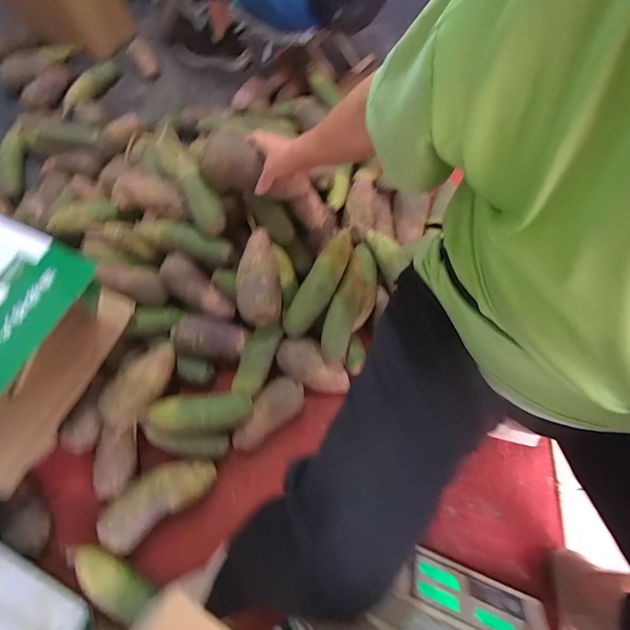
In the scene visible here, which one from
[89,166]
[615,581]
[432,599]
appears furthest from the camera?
[89,166]

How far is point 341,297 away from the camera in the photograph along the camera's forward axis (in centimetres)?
65.9

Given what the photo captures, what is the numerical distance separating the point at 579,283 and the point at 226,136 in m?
0.611

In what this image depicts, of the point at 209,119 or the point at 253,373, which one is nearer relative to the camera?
the point at 253,373

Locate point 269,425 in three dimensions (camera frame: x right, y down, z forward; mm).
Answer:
(-83, 207, 683)

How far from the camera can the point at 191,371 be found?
0.726 meters

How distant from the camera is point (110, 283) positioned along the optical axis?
2.217 ft

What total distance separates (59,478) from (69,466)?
25 millimetres

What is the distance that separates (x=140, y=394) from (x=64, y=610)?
314mm

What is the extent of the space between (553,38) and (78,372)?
75.4cm

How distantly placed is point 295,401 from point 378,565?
16.79 inches

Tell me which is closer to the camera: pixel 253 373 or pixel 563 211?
pixel 563 211

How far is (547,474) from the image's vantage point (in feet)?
2.108

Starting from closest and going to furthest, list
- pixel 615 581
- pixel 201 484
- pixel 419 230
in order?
pixel 615 581 → pixel 201 484 → pixel 419 230

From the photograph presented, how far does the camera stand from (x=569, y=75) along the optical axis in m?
0.168

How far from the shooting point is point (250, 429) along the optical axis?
2.208ft

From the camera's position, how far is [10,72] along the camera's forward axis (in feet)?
3.917

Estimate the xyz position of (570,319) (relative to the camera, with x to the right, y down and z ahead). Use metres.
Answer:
(0.170, 0.003, 0.235)

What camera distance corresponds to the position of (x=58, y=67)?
3.677ft

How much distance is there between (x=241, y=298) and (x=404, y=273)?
299 mm

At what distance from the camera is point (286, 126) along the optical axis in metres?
0.889

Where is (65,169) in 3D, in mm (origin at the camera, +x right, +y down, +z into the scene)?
(-659, -386, 981)
